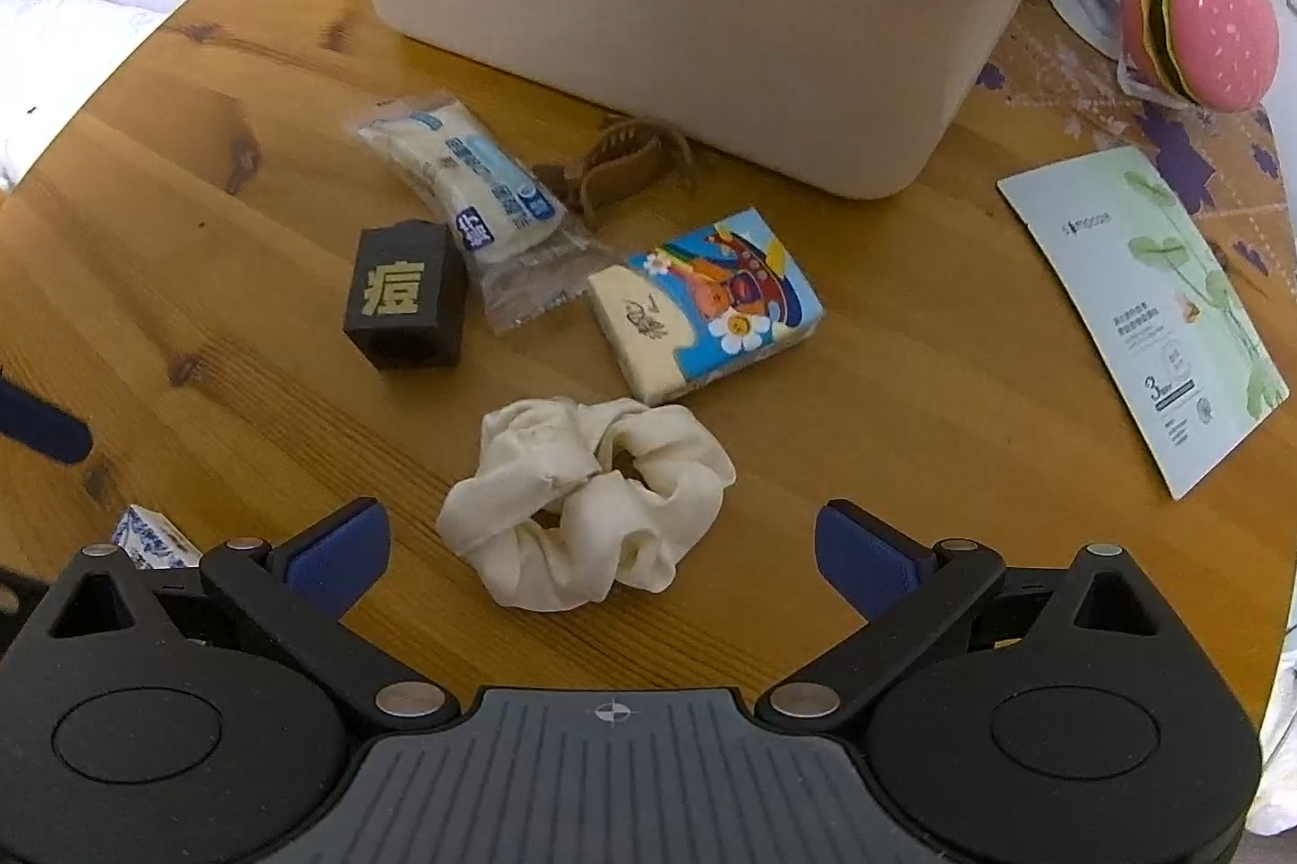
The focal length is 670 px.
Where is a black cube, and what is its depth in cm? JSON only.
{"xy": [405, 295], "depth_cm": 20.7}
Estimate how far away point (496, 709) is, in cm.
5.7
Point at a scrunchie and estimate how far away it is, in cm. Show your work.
Location: (584, 501)
Edges: (442, 505), (722, 505)
Size in pixels = 722 - 442 = 280 px
Real size: about 7.9 cm
Depth = focal length * real size / size in pixels = 670 * 7.9 / 280 = 18.9 cm
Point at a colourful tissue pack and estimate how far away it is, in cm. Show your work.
Location: (706, 305)
Edges: (675, 237), (737, 372)
Size in pixels = sqrt((737 - 675)^2 + (372 - 237)^2) = 149 px
Real size: about 4.9 cm
Depth = focal length * real size / size in pixels = 670 * 4.9 / 149 = 22.0 cm
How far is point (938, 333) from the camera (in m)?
0.229
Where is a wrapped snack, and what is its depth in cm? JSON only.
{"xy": [473, 189], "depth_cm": 23.4}
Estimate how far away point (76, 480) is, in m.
0.217
